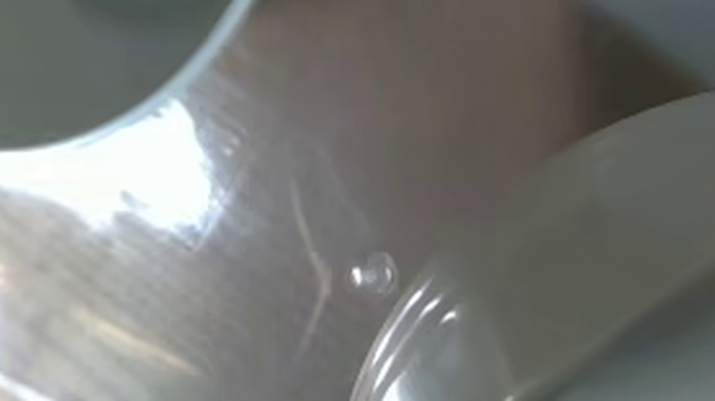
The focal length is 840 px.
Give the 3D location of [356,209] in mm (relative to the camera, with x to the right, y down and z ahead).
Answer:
(0, 2, 196)

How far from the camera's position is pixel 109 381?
8.22 inches

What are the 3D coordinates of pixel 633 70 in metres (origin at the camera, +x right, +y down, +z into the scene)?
(0.060, -0.028, 0.188)

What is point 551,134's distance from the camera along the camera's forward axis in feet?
0.628

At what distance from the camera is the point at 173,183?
19.4 centimetres

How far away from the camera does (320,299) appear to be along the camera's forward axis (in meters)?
0.202

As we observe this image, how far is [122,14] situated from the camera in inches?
7.19

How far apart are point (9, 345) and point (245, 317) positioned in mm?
61

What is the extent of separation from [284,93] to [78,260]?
0.213 feet

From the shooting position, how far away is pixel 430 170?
0.635ft

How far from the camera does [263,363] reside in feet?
0.680

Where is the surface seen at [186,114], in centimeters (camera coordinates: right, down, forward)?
(-3.9, -1.9, 19.0)

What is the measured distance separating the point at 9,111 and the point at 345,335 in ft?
0.365

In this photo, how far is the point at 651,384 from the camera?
0.130 m

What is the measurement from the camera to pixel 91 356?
207 mm
